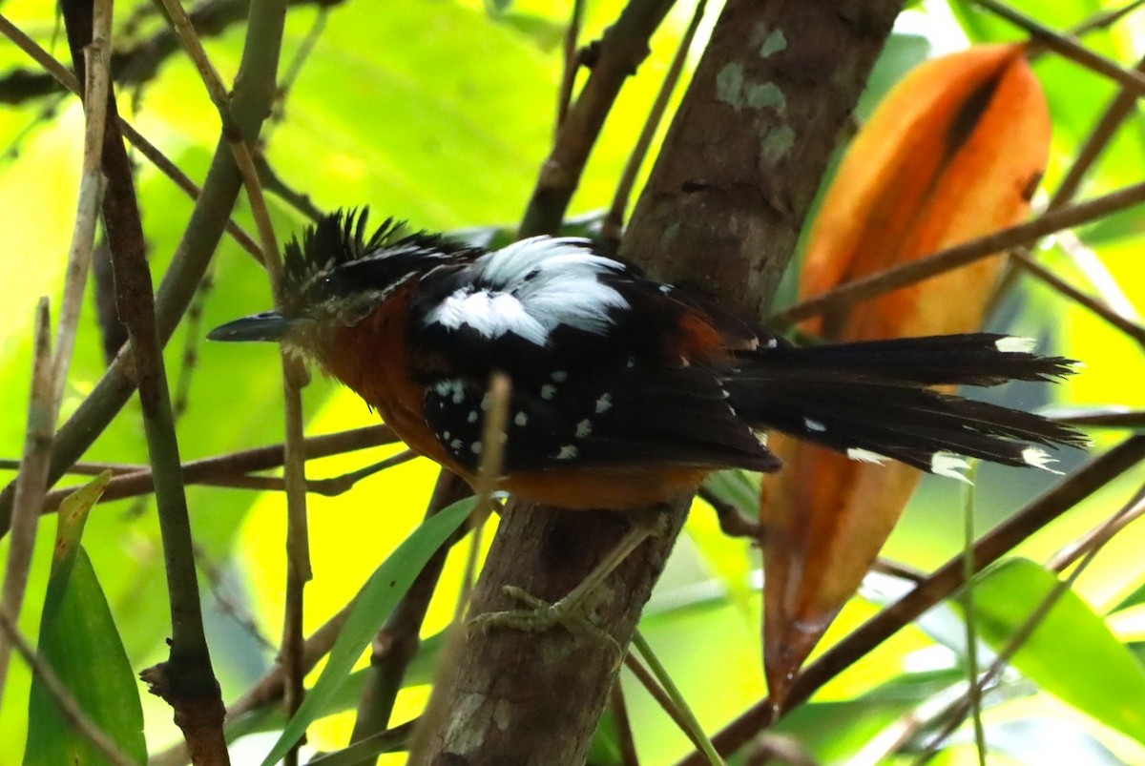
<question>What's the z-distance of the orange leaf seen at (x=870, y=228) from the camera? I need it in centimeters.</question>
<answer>30.3 centimeters</answer>
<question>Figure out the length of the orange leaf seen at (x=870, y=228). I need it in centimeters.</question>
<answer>12.2 centimeters</answer>
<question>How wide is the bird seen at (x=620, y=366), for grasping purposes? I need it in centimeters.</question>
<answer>3.9 centimeters</answer>
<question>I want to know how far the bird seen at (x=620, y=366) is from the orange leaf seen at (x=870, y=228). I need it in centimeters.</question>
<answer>6.2 centimeters</answer>
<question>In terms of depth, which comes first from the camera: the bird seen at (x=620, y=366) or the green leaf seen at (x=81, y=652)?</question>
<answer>The green leaf</answer>
